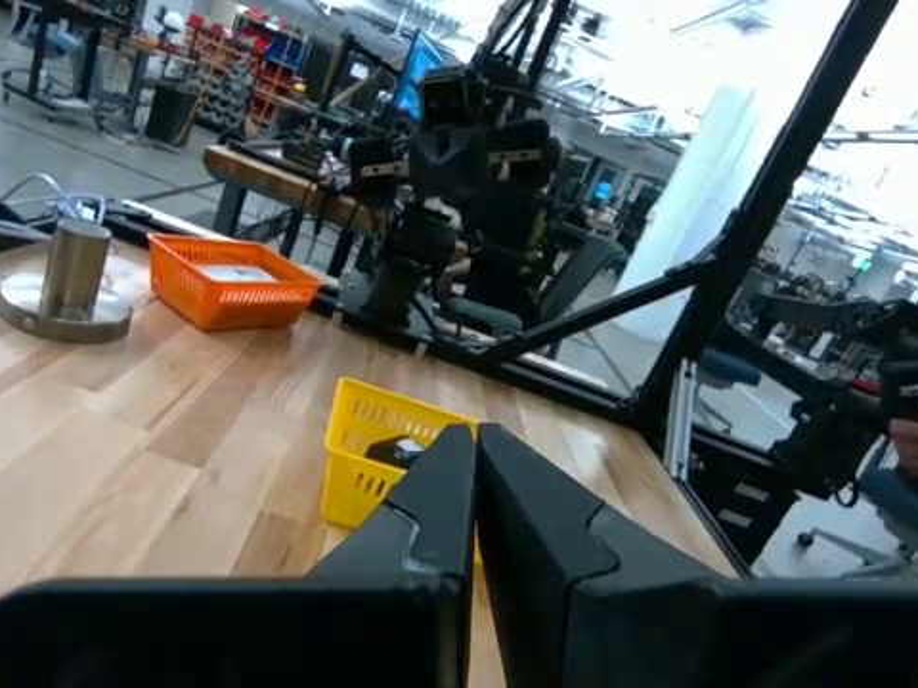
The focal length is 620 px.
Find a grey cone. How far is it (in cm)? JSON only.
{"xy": [67, 285], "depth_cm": 49.2}
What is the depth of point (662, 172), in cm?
439.5
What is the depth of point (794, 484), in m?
0.864
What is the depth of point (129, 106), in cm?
452.6
